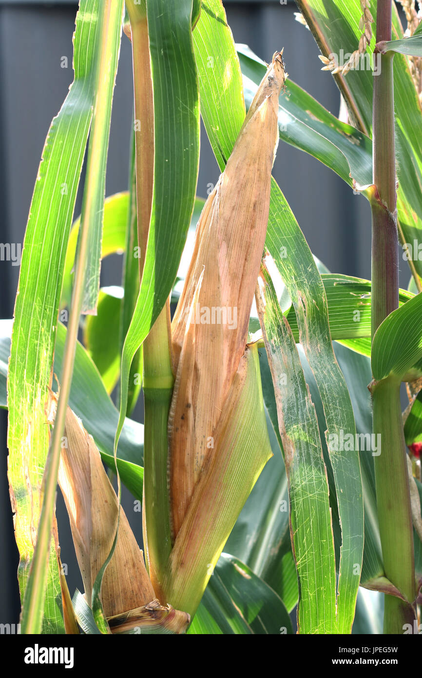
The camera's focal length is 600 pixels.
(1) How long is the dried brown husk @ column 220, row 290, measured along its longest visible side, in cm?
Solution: Around 25.0 cm long.
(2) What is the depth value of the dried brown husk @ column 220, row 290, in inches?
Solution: It's 12.0 in away.
